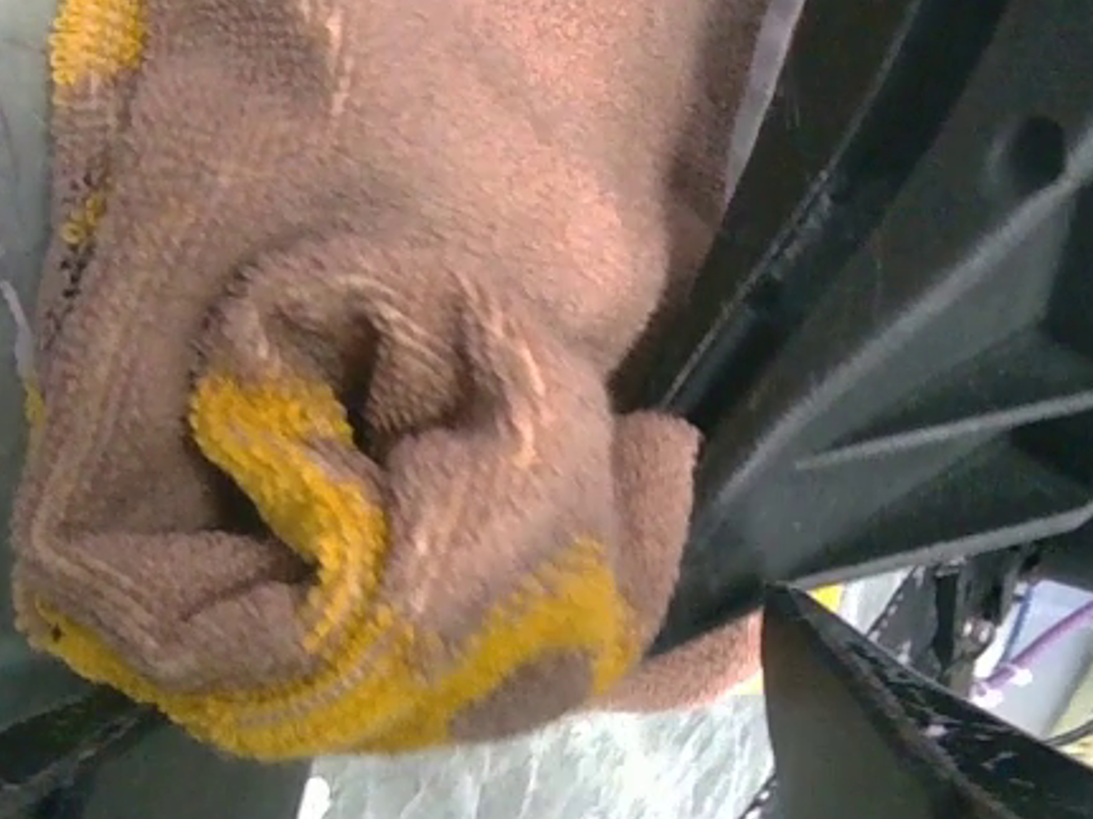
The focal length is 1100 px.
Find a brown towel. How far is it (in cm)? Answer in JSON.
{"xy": [399, 59], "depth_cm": 11.0}
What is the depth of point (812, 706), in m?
0.116
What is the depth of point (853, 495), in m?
0.155
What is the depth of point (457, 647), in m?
0.095
